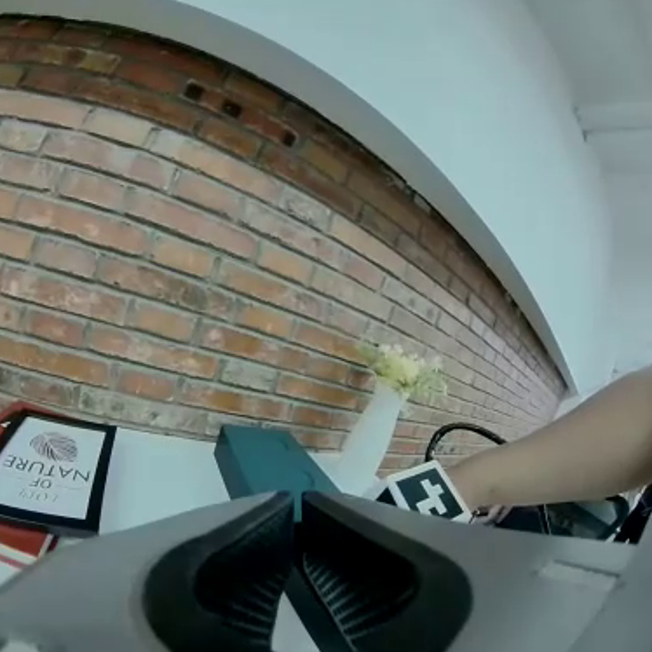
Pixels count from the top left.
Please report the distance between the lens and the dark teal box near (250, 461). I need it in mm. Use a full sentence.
The camera is separated from the dark teal box near (250, 461) by 402 millimetres.
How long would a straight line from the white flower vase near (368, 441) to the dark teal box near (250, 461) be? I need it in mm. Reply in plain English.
Straight-line distance, the white flower vase near (368, 441) to the dark teal box near (250, 461): 270 millimetres.
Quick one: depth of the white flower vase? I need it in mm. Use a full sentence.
The estimated depth of the white flower vase from the camera is 541 millimetres.
